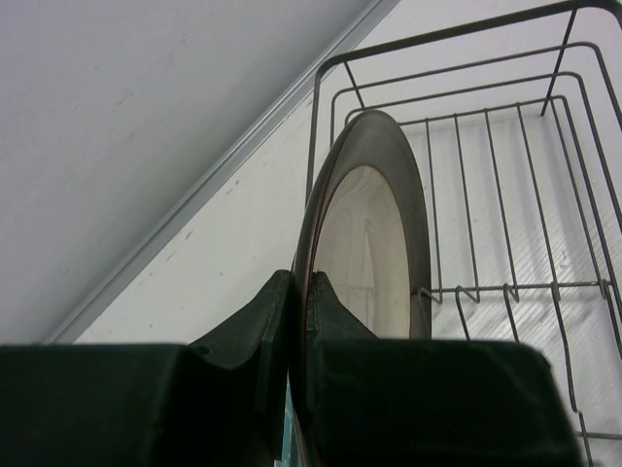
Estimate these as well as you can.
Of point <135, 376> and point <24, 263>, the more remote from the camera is point <24, 263>.
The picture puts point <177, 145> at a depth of 0.501m.
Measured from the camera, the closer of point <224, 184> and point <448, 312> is point <448, 312>.
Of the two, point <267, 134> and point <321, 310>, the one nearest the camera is point <321, 310>.
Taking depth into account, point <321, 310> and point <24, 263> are 0.497m apart.
